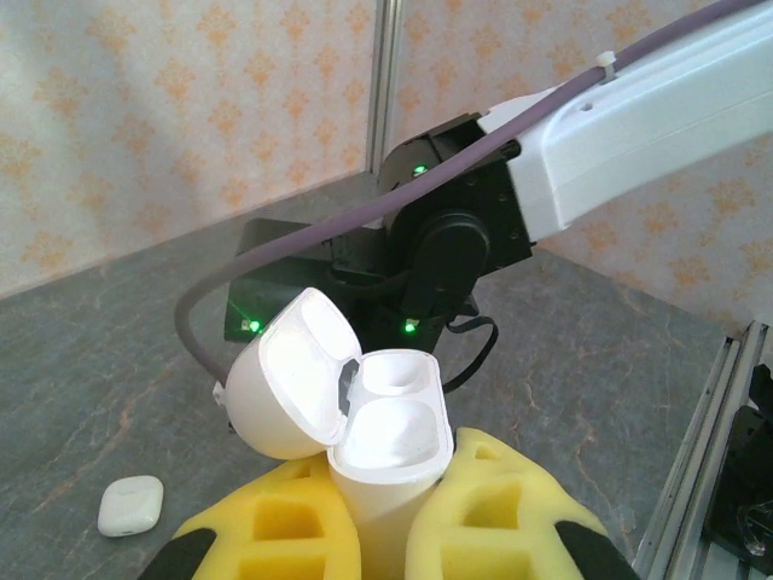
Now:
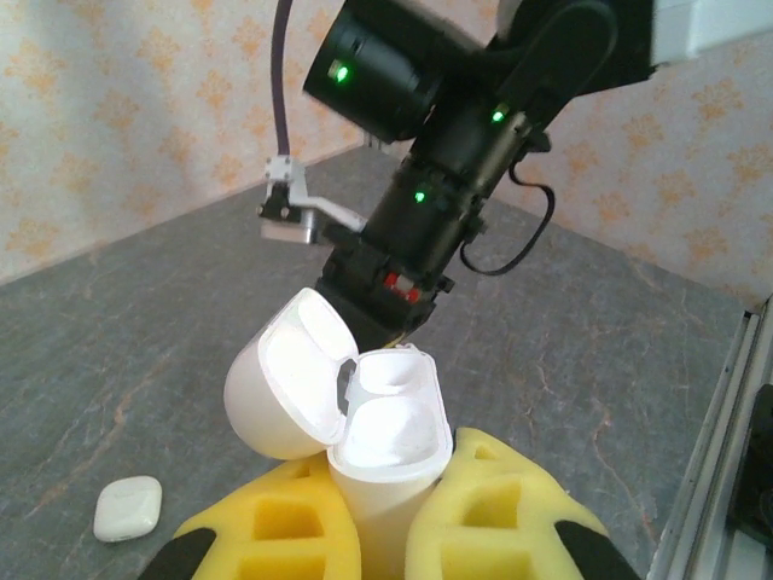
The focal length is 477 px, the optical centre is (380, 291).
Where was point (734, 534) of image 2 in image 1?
[709, 546]
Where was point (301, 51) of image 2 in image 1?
[308, 82]
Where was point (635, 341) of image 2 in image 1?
[620, 362]
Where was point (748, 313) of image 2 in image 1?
[729, 339]
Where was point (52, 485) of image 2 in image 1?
[58, 482]
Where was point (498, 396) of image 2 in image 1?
[486, 411]
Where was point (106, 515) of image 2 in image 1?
[110, 511]
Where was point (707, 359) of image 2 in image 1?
[688, 381]
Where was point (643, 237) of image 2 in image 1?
[630, 264]
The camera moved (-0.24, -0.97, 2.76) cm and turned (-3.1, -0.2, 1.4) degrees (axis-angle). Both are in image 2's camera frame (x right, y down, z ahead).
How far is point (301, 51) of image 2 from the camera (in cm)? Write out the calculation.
Match in image 1: (308, 82)
Lens distortion: small
Corrected for the turn = (308, 82) rotated by (3.1, 0.2, -1.4) degrees = (302, 52)
Disparity in x = 302 - 301 = 1 px, too small to triangulate
Depth by eye ~ 77.0 cm
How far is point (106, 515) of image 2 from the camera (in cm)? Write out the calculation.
Match in image 1: (110, 511)
Lens distortion: small
Corrected for the turn = (110, 511) rotated by (3.1, 0.2, -1.4) degrees = (123, 486)
Disparity in y = 486 - 515 = -29 px
Pixels from centre = 486 - 291 = 195 px
Depth = (focal length * move down - pixels from centre * move ahead) / disparity = (477 * (-0.97) - 195 * 2.76) / (-29) = (-462.69 - 538.2) / (-29) = -1000.89 / (-29) = 34.5 cm
